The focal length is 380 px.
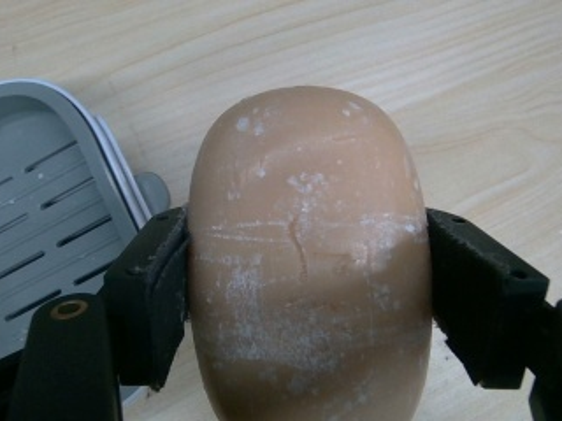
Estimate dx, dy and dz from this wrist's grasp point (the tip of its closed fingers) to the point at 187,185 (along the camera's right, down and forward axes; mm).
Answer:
(-55, -19, 76)

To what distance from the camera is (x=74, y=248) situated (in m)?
0.14

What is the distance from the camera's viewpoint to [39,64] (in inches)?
7.40

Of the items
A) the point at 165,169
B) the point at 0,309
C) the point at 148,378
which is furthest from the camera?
the point at 165,169

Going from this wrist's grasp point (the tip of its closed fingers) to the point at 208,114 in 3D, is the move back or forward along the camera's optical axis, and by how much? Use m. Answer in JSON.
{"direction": "forward", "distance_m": 0.083}

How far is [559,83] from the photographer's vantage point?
0.751 feet

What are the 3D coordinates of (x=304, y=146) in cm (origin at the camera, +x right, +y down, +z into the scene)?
(0.5, -1.4, 8.1)

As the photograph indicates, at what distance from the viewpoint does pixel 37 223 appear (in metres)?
0.15

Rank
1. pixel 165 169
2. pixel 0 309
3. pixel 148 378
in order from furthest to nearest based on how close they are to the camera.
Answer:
pixel 165 169
pixel 0 309
pixel 148 378

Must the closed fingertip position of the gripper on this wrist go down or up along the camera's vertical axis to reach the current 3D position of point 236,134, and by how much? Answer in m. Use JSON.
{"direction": "up", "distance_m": 0.024}

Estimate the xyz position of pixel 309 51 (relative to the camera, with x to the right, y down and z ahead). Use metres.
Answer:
(0.016, -0.088, 0.209)

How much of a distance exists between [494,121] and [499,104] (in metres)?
0.01

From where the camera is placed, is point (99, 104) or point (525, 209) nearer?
point (99, 104)

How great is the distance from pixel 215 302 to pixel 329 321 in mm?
24

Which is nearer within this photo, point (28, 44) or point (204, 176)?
point (204, 176)

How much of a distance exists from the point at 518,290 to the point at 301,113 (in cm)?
5.5

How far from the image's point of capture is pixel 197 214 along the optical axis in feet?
0.28

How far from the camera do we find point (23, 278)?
0.14m

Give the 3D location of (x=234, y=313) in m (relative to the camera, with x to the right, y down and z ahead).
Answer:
(-0.010, 0.021, 0.078)

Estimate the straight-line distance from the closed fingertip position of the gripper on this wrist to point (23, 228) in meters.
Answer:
0.11

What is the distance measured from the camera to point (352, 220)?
3.12 inches

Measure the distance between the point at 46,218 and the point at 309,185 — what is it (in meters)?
0.12

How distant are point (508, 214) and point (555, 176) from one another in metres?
0.04

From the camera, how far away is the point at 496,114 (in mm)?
219

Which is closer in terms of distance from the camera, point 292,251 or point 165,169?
point 292,251

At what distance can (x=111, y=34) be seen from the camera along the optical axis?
0.641 feet

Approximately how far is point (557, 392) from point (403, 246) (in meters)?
0.04
